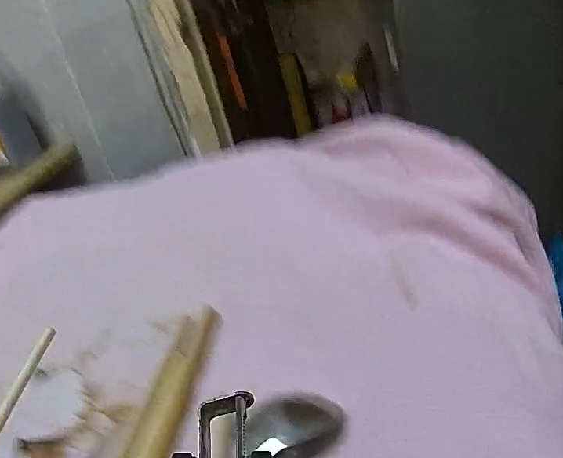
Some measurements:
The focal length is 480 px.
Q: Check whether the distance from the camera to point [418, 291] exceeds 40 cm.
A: no
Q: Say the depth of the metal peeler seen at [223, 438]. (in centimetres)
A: 13.8 cm
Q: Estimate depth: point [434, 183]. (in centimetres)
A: 30.8 cm
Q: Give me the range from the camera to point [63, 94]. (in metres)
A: 0.742 m
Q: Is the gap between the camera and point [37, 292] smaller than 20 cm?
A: no
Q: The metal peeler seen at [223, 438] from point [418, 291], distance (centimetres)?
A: 13.5 cm
